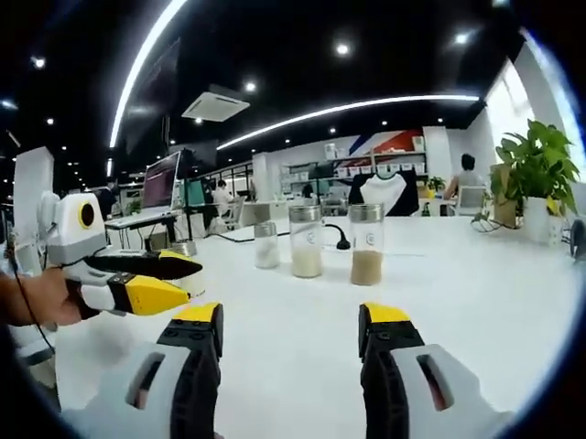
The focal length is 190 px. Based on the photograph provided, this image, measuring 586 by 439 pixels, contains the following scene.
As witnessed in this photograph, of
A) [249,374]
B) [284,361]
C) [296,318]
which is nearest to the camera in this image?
[249,374]

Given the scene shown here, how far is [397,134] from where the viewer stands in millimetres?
3601

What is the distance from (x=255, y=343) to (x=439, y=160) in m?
4.724

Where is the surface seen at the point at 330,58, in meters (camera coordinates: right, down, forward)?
(0.502, -2.029, 1.777)

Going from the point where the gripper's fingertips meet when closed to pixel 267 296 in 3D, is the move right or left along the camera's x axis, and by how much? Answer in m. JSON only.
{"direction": "left", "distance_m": 0.055}

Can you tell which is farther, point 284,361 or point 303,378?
point 284,361

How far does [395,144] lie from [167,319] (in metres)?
4.633

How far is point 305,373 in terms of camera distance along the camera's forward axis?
0.454ft

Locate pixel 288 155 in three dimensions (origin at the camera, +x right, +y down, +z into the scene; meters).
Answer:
(-0.060, -1.664, 4.873)

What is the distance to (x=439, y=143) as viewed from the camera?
123.54 inches

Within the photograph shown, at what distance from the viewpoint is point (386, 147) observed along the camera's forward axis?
12.258 ft

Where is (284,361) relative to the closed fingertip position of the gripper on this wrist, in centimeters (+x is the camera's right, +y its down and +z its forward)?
(-1.8, 8.8, 2.9)

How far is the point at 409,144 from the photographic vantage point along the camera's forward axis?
350.1 cm

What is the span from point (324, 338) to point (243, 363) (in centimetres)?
10.7

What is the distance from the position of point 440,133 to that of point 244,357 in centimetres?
489.5

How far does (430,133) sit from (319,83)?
2.821 meters

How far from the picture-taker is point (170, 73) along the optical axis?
1.702 metres

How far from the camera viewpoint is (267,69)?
6.603 ft

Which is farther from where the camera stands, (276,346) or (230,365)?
(276,346)

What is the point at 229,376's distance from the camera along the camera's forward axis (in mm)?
122

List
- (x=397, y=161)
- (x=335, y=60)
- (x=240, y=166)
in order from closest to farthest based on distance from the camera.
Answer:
(x=335, y=60), (x=397, y=161), (x=240, y=166)

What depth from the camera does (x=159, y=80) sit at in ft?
5.722

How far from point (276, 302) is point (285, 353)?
0.492 feet

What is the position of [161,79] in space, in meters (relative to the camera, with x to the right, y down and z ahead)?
(-1.864, -2.026, 1.744)

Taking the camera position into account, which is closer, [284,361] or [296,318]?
[284,361]

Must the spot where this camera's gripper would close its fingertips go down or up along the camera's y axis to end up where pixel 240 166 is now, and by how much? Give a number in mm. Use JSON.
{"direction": "up", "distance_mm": 1551}

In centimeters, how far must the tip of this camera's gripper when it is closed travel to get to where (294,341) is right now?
11.5
